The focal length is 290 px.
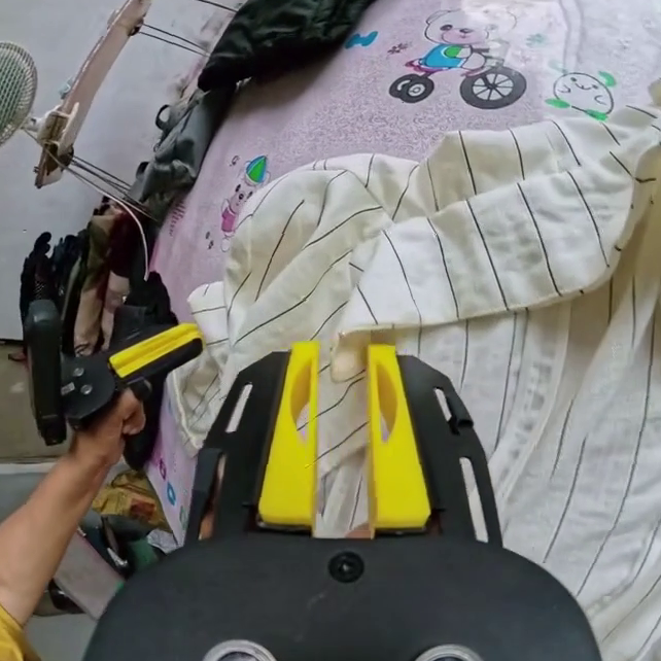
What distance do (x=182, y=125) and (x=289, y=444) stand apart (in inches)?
23.85

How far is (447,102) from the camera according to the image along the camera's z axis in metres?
0.166

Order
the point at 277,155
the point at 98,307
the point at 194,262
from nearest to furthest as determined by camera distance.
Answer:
the point at 277,155, the point at 194,262, the point at 98,307

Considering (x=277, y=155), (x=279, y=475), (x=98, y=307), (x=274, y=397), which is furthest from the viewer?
(x=98, y=307)

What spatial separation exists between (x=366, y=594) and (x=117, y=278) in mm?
875

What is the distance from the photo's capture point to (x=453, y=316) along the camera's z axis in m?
0.132

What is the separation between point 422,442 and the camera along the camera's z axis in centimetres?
7.4

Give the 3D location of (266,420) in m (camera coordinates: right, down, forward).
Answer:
(-0.019, 0.026, 0.080)

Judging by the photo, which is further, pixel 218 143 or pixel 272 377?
pixel 218 143

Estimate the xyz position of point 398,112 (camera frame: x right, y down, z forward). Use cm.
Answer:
(5.4, -17.7, 19.3)

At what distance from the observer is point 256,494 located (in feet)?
0.200

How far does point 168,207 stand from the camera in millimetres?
558

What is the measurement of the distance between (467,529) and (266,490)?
4.9 centimetres

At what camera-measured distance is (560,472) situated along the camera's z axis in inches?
4.04

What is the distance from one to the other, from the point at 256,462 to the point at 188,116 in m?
0.613

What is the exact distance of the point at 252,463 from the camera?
6.8 centimetres

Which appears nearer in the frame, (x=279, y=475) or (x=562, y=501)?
(x=279, y=475)

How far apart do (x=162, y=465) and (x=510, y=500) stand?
54.1 centimetres

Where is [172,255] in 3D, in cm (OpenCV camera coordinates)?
(-29.3, -14.0, 48.4)

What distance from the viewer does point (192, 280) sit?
0.403 meters

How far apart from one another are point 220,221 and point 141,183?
0.444 meters

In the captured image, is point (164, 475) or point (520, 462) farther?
point (164, 475)

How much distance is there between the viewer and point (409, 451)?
2.82 inches
